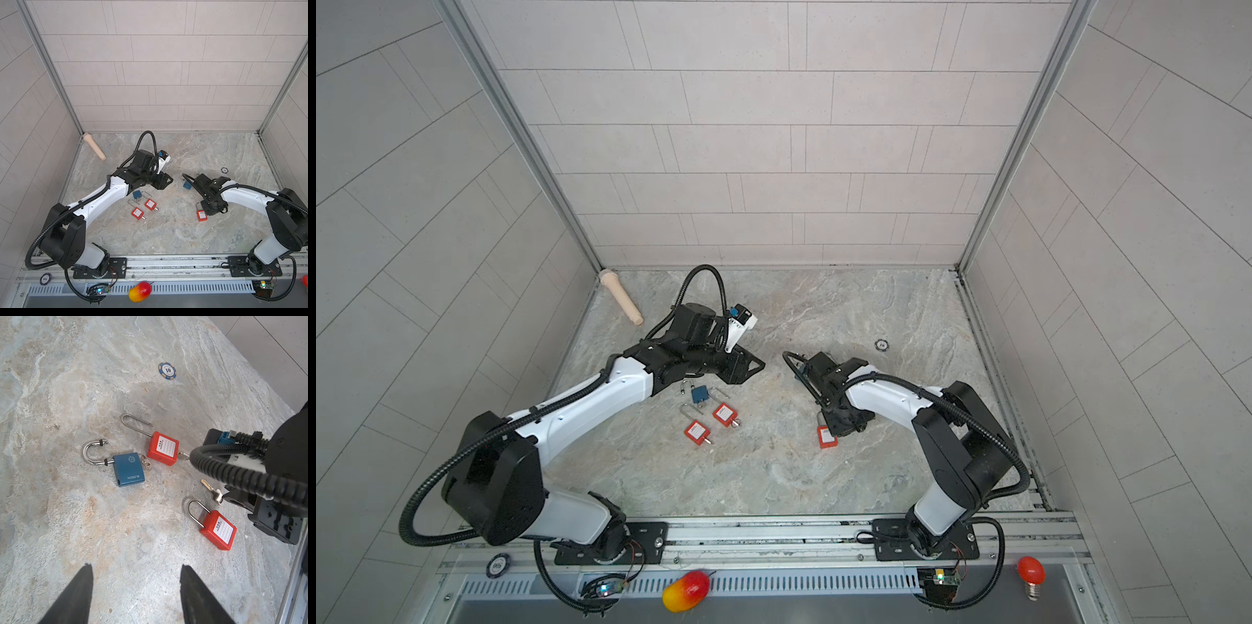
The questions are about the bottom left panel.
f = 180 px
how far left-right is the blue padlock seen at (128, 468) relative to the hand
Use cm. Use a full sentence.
The horizontal offset in the image from the tool tip to the blue padlock seen at (128, 468) is 0.9 cm left.
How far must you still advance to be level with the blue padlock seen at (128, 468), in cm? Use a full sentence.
The approach-axis offset between the TCP and the blue padlock seen at (128, 468) is 18.1 cm.
